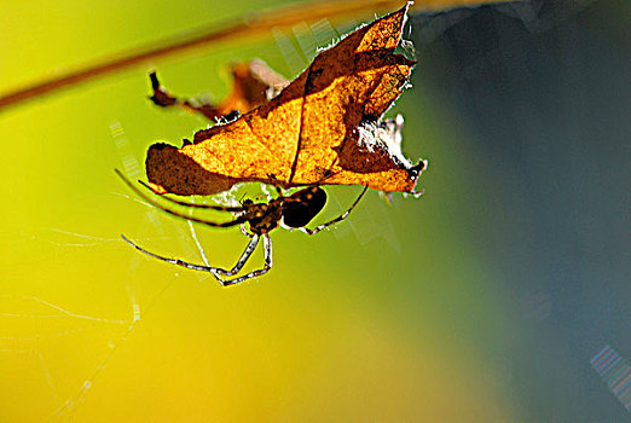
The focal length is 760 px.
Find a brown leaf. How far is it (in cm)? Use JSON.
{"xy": [308, 127], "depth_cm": 6.3}
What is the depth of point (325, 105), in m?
0.062
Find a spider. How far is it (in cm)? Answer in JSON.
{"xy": [258, 225], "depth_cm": 7.1}
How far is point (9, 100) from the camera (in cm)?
4.9
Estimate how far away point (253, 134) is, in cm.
6.3
